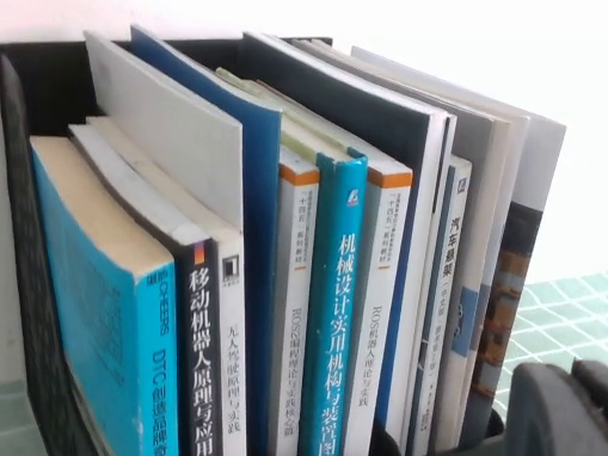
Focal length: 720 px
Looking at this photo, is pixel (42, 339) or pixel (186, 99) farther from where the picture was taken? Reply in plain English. I think pixel (42, 339).
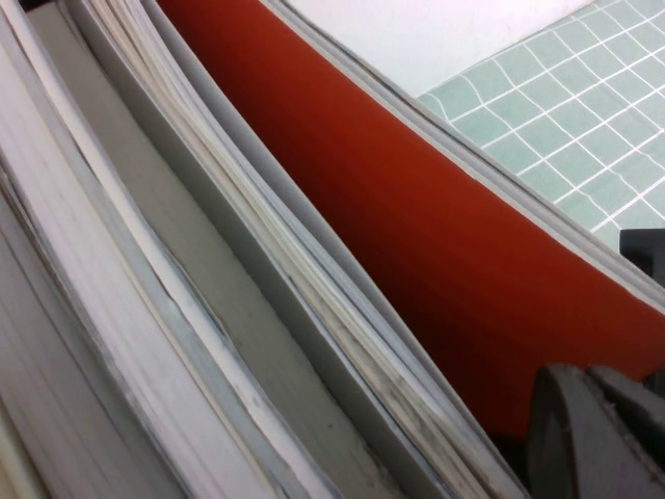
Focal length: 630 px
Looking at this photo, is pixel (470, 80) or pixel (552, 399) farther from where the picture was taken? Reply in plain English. I think pixel (470, 80).
